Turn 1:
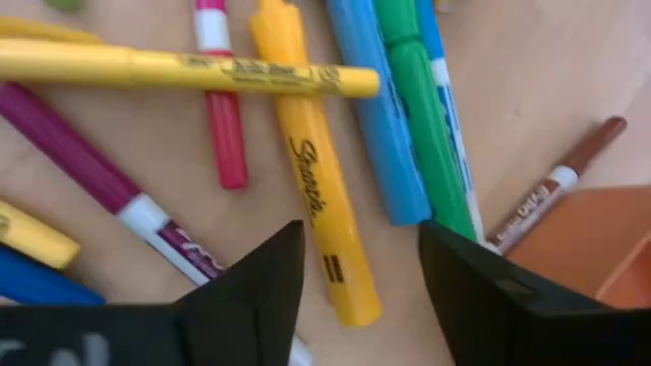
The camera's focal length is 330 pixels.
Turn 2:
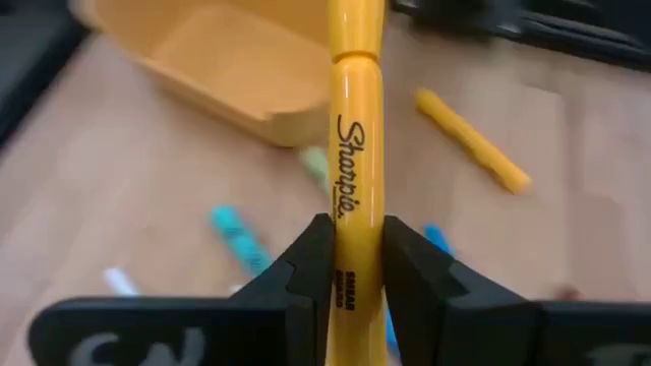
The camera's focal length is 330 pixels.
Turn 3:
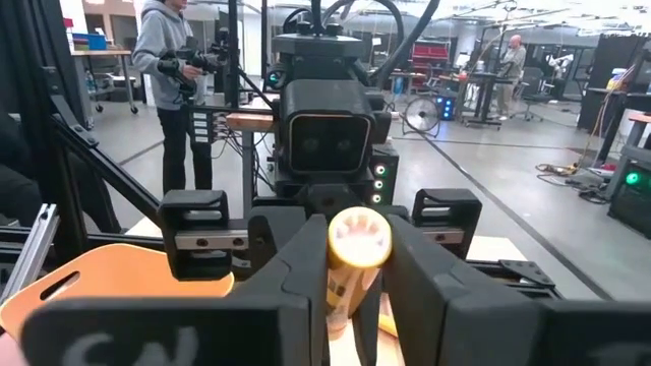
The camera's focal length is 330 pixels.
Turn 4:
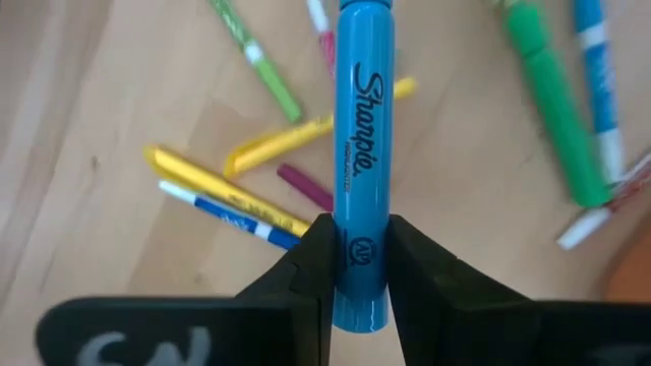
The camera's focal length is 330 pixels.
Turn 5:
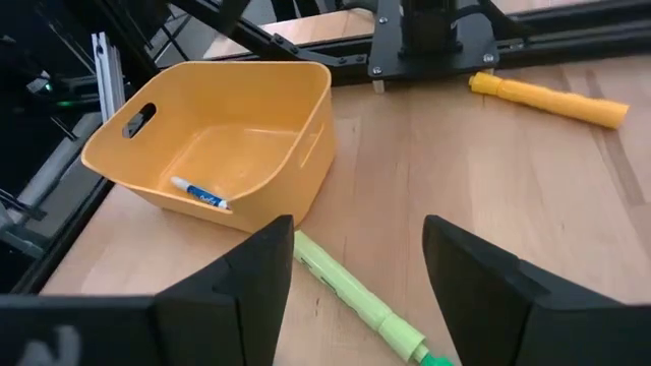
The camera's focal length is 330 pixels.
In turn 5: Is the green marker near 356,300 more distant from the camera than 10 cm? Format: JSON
{"result": true}
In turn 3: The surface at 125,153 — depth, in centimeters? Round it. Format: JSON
{"result_cm": 326}
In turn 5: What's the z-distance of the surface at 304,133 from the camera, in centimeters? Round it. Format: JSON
{"result_cm": 23}
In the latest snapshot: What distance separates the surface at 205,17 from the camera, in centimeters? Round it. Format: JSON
{"result_cm": 34}
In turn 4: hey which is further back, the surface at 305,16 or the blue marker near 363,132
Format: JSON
{"result": "surface at 305,16"}
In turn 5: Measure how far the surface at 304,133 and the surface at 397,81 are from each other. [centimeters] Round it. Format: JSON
{"result_cm": 18}
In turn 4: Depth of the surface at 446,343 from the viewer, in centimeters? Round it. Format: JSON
{"result_cm": 6}
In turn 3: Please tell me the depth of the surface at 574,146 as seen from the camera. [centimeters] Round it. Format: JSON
{"result_cm": 480}
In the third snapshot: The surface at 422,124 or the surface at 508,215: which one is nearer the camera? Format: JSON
{"result": "surface at 508,215"}
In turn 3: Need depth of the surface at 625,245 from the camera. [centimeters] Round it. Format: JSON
{"result_cm": 248}
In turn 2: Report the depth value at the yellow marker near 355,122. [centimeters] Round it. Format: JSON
{"result_cm": 10}
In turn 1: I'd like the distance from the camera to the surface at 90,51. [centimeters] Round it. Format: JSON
{"result_cm": 9}
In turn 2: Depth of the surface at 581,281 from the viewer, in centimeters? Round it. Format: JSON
{"result_cm": 26}
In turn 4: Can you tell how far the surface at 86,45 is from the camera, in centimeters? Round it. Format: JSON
{"result_cm": 24}
